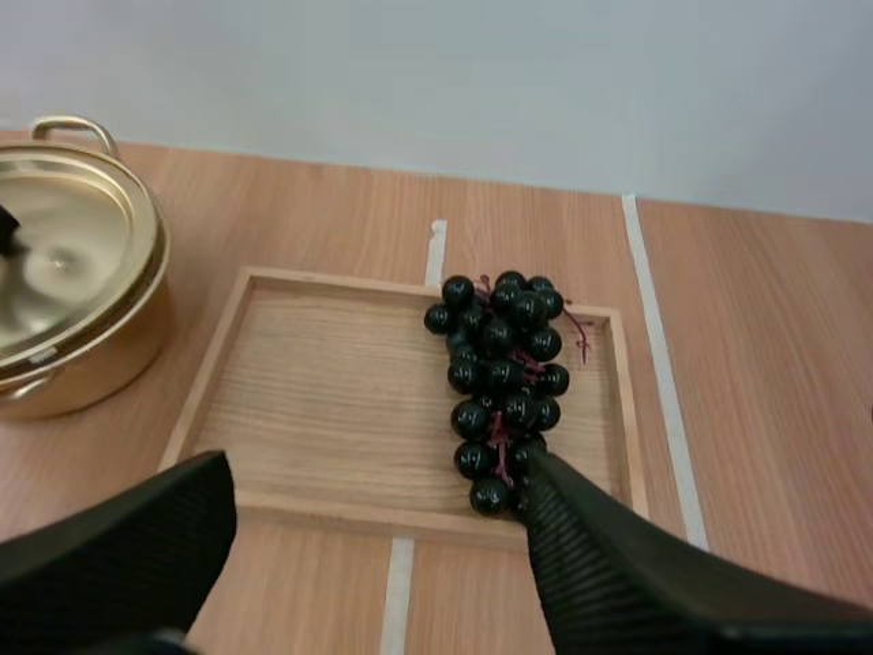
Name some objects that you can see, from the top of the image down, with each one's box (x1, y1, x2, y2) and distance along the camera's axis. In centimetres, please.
- gold metal pot: [0, 116, 172, 419]; 28.0 cm
- wooden tray: [161, 267, 648, 549]; 32.4 cm
- black grape bunch: [424, 272, 570, 523]; 30.2 cm

